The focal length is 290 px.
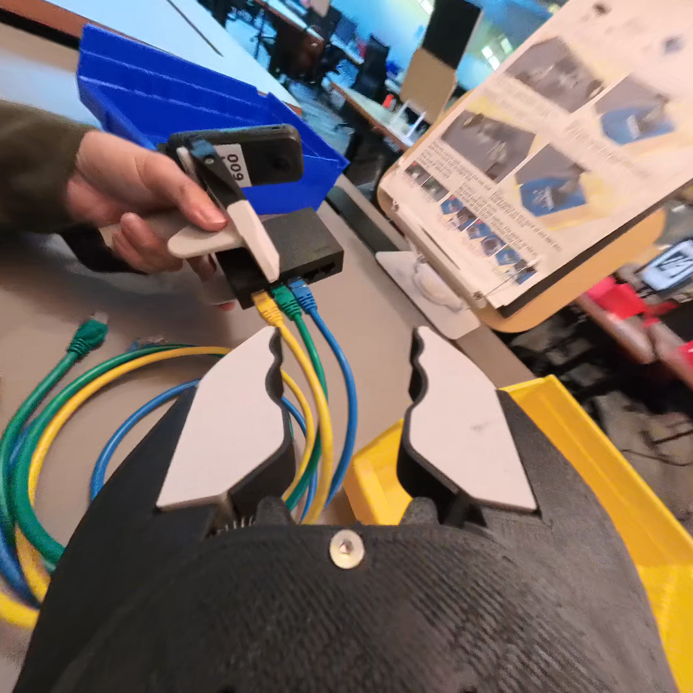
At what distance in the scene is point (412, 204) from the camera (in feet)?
1.505

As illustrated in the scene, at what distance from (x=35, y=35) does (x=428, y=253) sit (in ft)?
2.298

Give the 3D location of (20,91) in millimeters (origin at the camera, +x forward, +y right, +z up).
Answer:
(358, -402, 314)

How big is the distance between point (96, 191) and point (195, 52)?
71.8cm

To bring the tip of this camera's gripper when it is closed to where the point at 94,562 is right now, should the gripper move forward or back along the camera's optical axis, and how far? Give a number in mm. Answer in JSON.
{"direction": "back", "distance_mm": 93}

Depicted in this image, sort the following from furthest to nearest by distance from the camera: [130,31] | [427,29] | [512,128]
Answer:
1. [427,29]
2. [130,31]
3. [512,128]

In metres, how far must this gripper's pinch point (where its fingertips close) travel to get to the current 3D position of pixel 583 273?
0.392

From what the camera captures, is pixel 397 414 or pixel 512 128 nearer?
pixel 397 414

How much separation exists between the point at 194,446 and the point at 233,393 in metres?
0.019

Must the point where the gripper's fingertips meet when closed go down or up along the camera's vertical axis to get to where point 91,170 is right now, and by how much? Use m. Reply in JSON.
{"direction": "up", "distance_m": 0.109}

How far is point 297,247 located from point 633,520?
1.497 feet

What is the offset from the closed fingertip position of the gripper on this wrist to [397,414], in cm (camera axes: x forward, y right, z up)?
(19.3, 5.9, -8.7)

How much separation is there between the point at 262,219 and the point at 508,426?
469mm

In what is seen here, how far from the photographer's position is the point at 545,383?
362mm

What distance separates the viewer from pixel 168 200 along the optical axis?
0.204m

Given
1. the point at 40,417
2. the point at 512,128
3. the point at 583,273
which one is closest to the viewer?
the point at 40,417

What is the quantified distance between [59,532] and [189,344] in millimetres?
147

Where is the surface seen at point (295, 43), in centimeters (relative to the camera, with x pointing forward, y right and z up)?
(279.5, -49.1, 291.3)

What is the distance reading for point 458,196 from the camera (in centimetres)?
43.7

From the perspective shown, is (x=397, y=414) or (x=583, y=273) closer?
(x=397, y=414)

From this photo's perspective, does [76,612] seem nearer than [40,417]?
Yes

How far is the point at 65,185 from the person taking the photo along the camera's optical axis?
0.196 m

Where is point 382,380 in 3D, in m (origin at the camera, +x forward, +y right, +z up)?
(0.359, 0.044, -0.042)

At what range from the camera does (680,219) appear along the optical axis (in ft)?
11.380

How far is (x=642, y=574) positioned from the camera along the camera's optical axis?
31.3 cm

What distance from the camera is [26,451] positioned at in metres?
0.160

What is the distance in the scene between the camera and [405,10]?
14.740 ft
